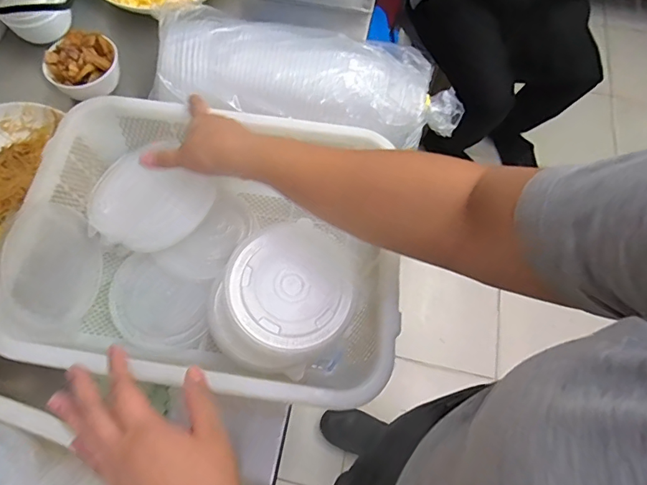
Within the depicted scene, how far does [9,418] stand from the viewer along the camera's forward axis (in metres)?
0.38

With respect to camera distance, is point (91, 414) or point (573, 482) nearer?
point (573, 482)

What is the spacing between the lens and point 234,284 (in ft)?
1.46

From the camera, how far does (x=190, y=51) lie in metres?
0.53

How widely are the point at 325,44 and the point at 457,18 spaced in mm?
854

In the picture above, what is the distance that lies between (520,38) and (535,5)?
0.08 m

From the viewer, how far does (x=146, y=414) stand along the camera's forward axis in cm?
29.4

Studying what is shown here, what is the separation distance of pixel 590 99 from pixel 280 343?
1.91 m

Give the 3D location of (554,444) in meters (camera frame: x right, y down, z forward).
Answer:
(0.092, 0.081, 0.186)

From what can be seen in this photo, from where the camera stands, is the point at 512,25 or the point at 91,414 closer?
the point at 91,414

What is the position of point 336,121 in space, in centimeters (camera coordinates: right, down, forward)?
(1.5, -14.7, 54.3)

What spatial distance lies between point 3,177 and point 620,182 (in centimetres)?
65.5

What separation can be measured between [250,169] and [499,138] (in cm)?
147.2

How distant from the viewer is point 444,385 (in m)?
1.32

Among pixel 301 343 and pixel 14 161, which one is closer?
pixel 301 343

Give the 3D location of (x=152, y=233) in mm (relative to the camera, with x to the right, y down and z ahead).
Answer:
(-200, -11, 506)

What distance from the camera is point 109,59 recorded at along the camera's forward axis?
0.64 metres

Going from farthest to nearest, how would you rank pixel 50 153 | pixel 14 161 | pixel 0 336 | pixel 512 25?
pixel 512 25
pixel 14 161
pixel 50 153
pixel 0 336

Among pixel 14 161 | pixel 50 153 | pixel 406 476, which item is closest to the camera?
pixel 406 476

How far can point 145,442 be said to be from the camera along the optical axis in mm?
278

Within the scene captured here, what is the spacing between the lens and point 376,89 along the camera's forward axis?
52.9 centimetres

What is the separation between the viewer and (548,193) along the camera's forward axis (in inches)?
10.91

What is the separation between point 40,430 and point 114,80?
0.49 metres
